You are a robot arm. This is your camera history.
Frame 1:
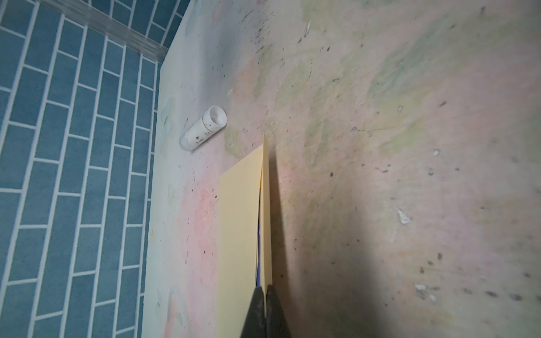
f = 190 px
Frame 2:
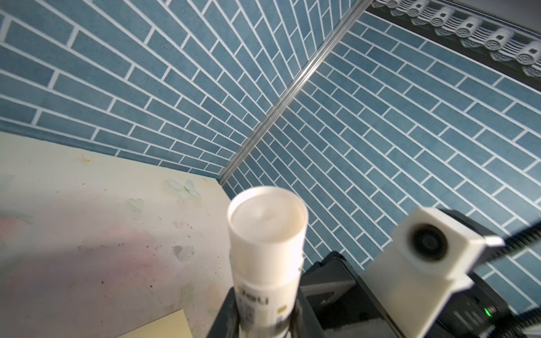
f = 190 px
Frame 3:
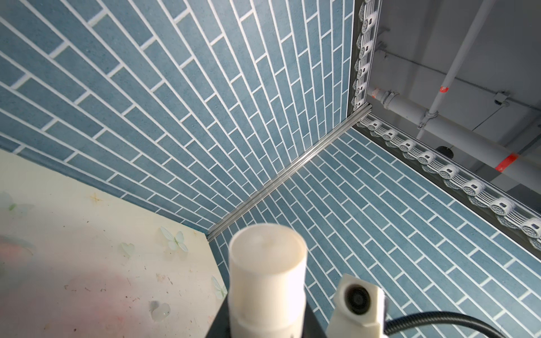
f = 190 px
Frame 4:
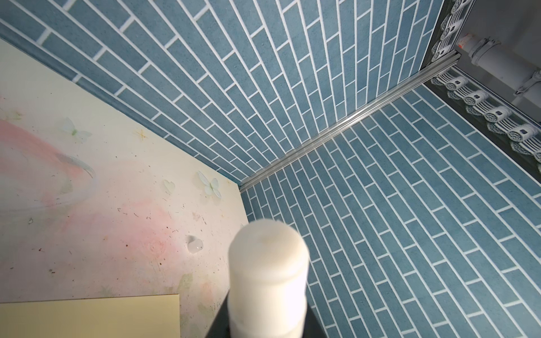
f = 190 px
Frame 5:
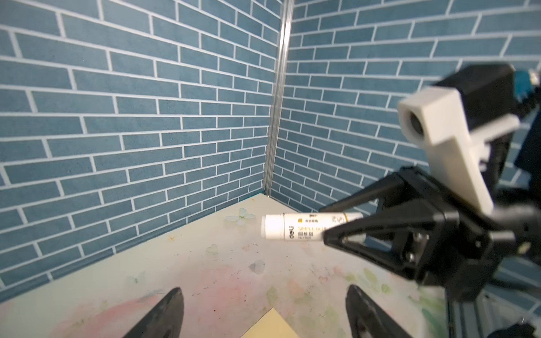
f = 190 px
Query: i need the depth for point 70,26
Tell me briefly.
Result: Roughly 351 mm.
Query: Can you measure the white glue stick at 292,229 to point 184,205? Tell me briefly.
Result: Roughly 572 mm in a straight line.
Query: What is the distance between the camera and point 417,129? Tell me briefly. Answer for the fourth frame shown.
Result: Approximately 671 mm.
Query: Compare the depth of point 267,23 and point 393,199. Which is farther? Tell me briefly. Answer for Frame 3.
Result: Looks like point 393,199.
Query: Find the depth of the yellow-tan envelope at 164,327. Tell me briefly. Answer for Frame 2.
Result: Somewhere near 296 mm.
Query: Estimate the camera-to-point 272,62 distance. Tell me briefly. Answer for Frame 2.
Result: Estimated at 625 mm.
